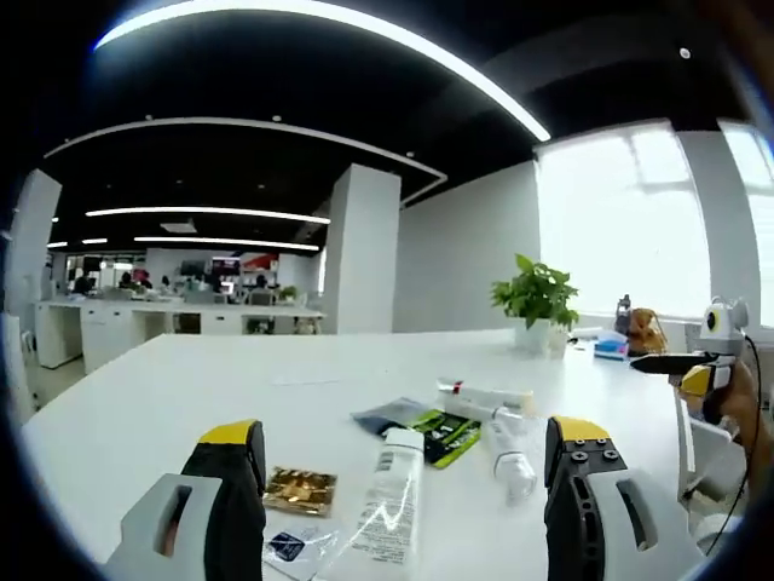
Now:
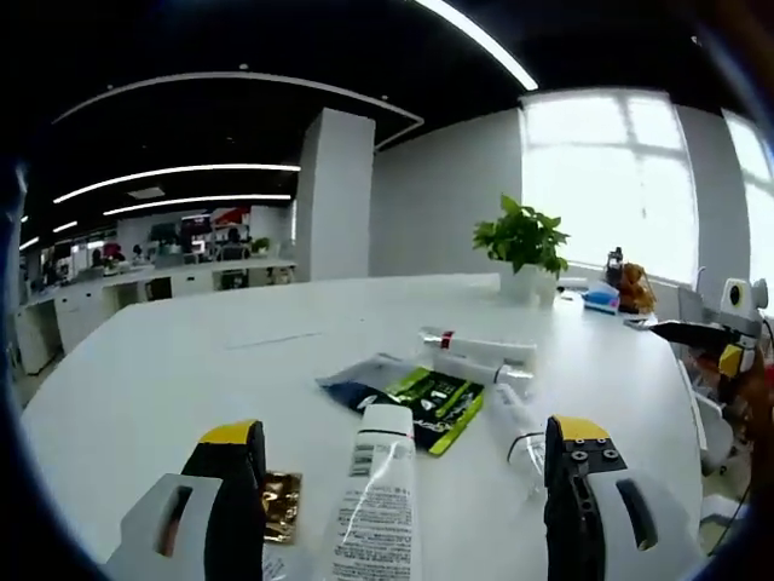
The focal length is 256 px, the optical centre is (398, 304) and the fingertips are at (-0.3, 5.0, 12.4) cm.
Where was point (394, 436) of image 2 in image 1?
[408, 449]
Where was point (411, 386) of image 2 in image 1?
[426, 422]
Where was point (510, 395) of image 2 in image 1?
[502, 427]
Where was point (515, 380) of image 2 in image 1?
[508, 418]
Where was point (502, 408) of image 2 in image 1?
[493, 435]
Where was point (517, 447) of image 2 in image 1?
[500, 462]
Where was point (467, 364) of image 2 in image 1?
[471, 407]
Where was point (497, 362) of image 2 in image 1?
[497, 405]
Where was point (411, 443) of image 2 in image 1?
[421, 456]
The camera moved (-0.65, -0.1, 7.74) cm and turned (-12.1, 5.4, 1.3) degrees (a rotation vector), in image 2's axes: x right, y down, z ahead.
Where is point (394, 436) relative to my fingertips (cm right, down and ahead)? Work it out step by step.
Same point in image 1: (408, 449)
Lens distortion: too large to triangulate
Depth ≈ 15.1 cm
Right of the camera ≈ -0.3 cm
Down from the camera ≈ 8.6 cm
Offset = (right, down, depth) - fingertips = (-0.3, 8.6, 15.1) - (-0.3, 5.0, 12.4) = (0.0, 3.6, 2.7) cm
Would closing now pinch that exact spot? no
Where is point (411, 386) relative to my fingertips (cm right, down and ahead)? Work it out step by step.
Same point in image 1: (426, 422)
Lens distortion: too large to triangulate
Depth ≈ 26.4 cm
Right of the camera ≈ 1.4 cm
Down from the camera ≈ 8.8 cm
Offset = (right, down, depth) - fingertips = (1.4, 8.8, 26.4) - (-0.3, 5.0, 12.4) = (1.7, 3.8, 14.0) cm
Would closing now pinch that exact spot? no
